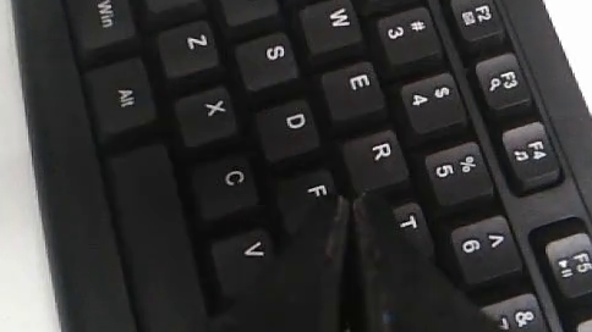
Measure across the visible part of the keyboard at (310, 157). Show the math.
Physical span: about 14.4 cm
Edge pixels: (41, 201), (588, 112)
Span in the image = sqrt((588 - 41)^2 + (201 - 112)^2) = 554 px
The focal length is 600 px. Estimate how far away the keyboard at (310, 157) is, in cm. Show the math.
Depth = focal length * physical span / span in the image = 600 * 14.4 / 554 = 15.6 cm
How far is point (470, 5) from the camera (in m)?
0.160
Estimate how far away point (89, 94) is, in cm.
16.0
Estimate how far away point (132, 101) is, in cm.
15.8
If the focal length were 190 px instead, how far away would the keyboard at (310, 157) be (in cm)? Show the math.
Depth = focal length * physical span / span in the image = 190 * 14.4 / 554 = 4.9 cm
